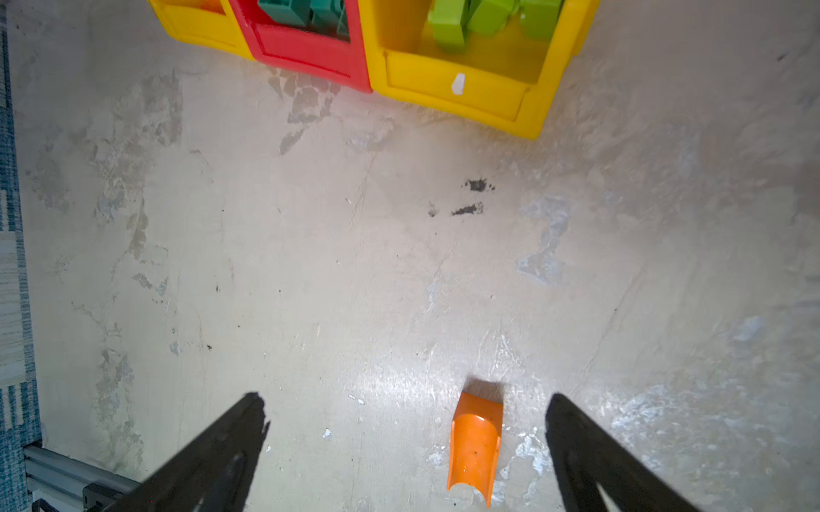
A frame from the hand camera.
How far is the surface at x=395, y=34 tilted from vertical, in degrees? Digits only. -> 2
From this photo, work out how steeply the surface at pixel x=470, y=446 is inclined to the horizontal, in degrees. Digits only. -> 13
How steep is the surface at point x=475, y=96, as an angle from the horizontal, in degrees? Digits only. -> 42
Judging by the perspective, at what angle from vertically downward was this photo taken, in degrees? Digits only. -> 20
